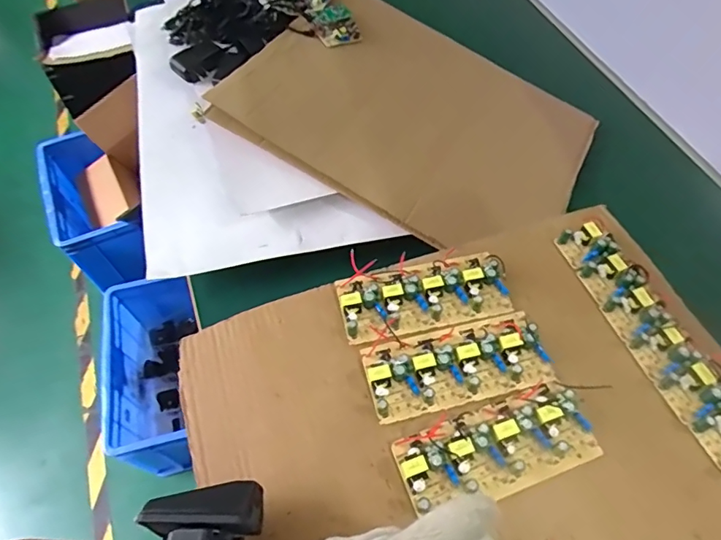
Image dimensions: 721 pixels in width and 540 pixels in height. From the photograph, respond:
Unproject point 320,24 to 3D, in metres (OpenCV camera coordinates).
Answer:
(-0.062, -0.376, 0.751)

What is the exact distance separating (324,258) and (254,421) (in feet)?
1.03

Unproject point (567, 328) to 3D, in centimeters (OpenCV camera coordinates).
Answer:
(16.6, 4.7, 40.0)

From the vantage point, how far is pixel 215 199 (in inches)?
25.85

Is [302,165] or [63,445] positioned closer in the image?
[302,165]

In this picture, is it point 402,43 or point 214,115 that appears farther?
point 402,43

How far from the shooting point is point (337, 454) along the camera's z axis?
350 mm

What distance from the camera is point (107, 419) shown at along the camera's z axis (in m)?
1.01

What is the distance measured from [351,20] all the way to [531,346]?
0.60 meters

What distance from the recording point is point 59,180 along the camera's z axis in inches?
56.70

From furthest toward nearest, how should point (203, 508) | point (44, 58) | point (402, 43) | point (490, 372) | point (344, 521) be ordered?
point (44, 58) → point (402, 43) → point (490, 372) → point (344, 521) → point (203, 508)

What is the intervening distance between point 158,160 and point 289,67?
0.754 ft

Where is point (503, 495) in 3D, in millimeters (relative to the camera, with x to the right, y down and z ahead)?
(98, 154, 340)

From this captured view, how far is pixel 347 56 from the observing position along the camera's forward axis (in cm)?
75.3

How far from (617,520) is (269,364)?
0.877ft

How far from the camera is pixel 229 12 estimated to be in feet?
2.44

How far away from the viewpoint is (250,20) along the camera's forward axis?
753 mm

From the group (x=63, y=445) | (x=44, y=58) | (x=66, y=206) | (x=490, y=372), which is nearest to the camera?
(x=490, y=372)

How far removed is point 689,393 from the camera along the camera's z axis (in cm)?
37.2

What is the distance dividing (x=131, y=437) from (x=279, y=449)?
937mm

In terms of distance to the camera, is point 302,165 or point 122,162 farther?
point 122,162

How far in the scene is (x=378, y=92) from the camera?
724 millimetres

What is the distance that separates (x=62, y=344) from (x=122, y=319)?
29.9cm
